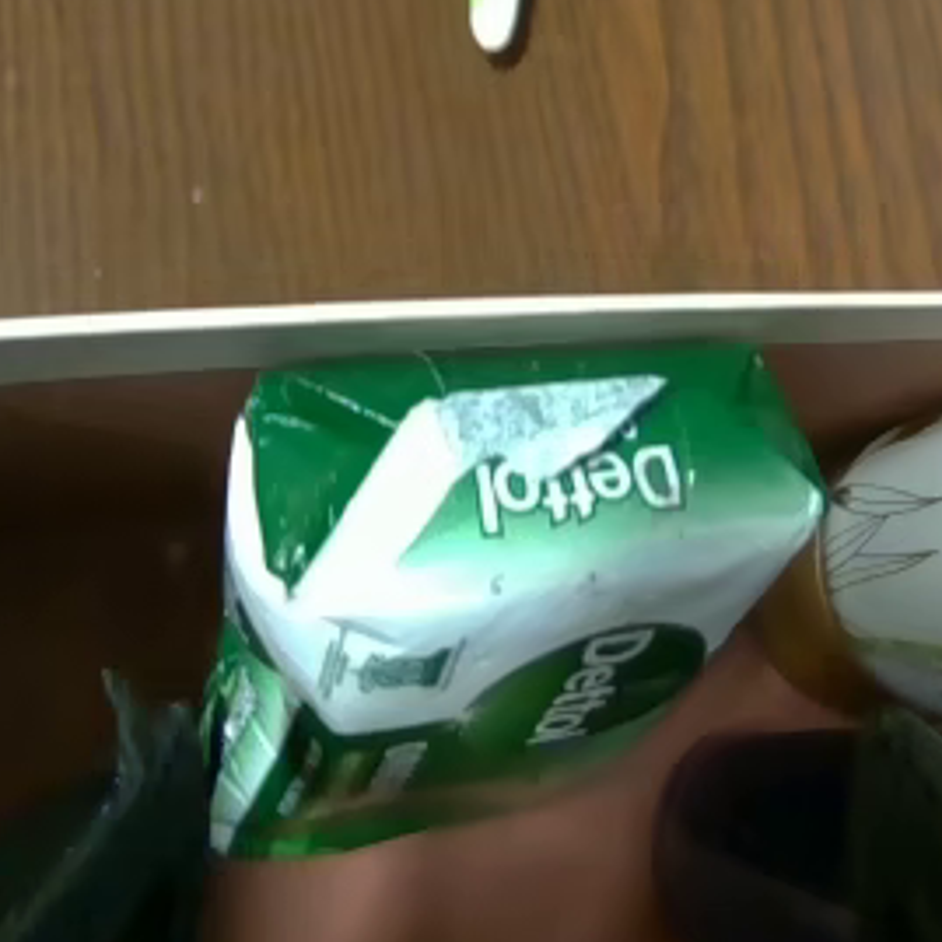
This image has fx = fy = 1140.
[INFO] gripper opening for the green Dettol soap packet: 5.2 cm
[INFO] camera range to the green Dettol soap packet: 10.0 cm
